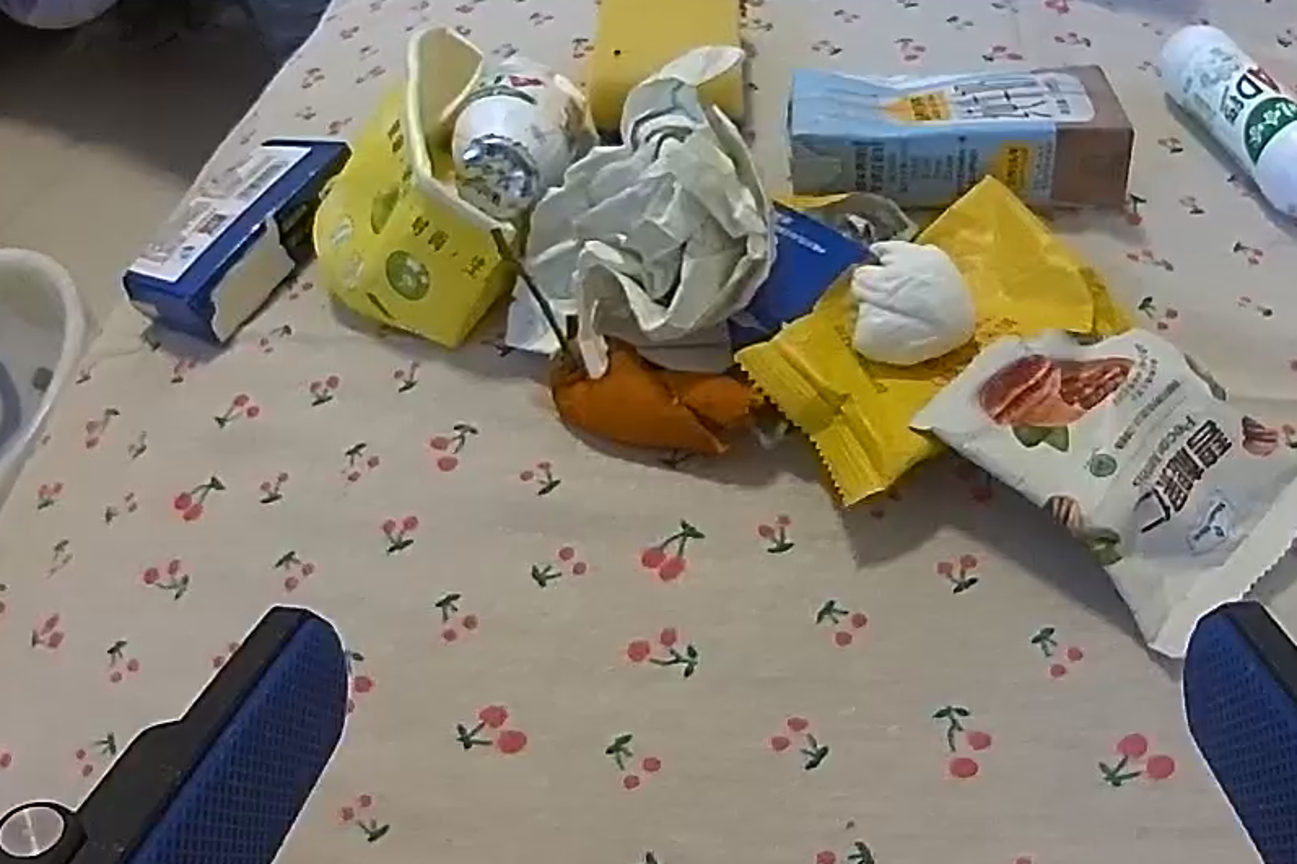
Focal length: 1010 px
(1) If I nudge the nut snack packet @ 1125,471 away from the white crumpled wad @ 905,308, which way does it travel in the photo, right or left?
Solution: right
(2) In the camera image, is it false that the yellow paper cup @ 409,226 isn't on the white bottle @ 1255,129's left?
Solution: yes
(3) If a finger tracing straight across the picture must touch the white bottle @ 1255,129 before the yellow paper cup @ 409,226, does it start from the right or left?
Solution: right
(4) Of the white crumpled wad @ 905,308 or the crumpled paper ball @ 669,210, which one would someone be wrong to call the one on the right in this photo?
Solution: the crumpled paper ball
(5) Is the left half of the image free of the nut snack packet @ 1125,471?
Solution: yes
